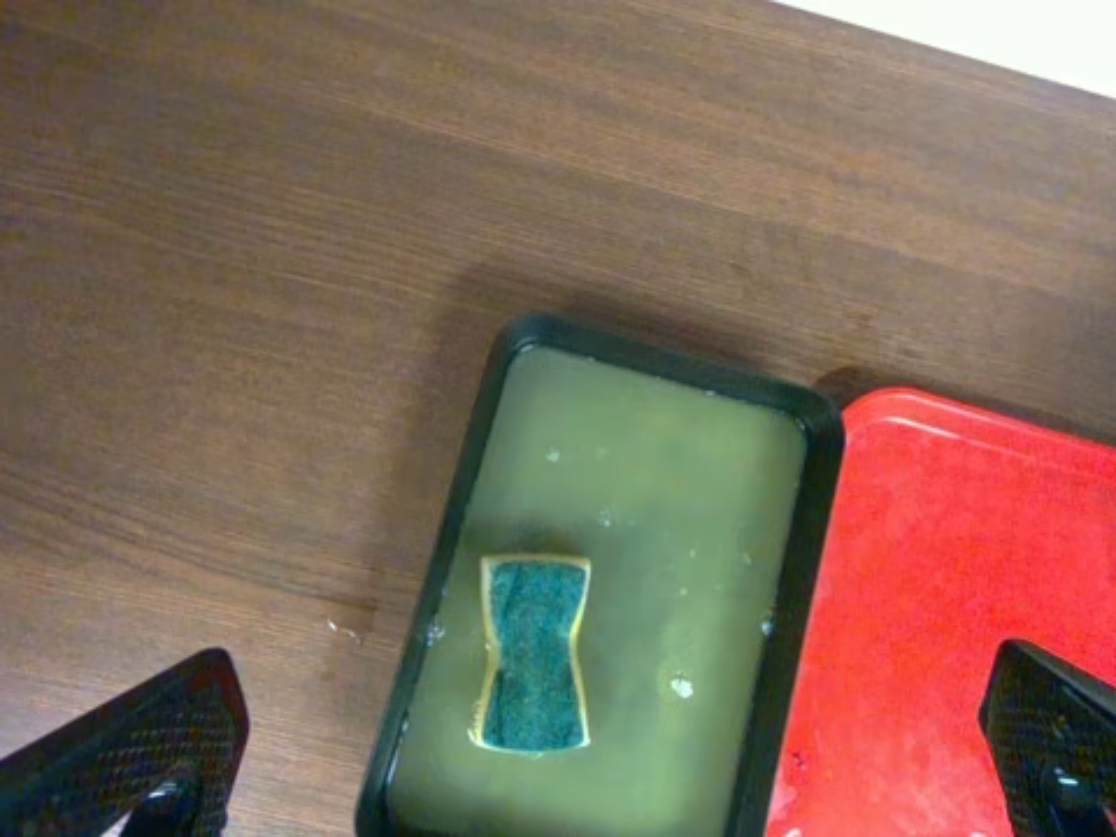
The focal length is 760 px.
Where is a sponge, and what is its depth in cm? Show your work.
Pixel: (533, 584)
Edges: (531, 556), (531, 752)
Size in the image = 752 − 556 = 196 px
Actual size ≈ 9.3 cm
Depth = focal length × actual size / size in the image = 760 × 9.3 / 196 = 36.1 cm
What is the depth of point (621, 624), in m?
0.400
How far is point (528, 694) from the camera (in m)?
0.364
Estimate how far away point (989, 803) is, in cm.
40.6
